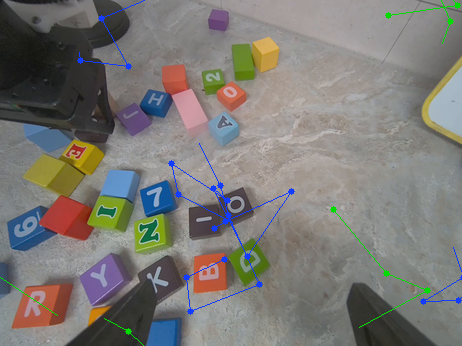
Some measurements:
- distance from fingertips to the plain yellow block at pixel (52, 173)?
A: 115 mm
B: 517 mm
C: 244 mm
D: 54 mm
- C
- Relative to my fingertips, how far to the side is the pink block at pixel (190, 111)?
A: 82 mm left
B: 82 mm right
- A
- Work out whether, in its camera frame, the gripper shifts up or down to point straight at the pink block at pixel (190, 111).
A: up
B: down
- A
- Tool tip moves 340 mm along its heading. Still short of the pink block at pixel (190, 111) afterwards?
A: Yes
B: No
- B
